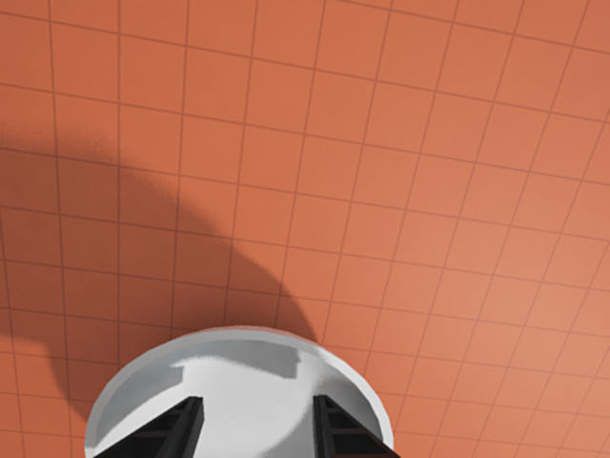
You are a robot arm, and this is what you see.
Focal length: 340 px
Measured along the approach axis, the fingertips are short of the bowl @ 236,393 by 1 cm.
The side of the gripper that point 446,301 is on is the right.
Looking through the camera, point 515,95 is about 10 cm away.
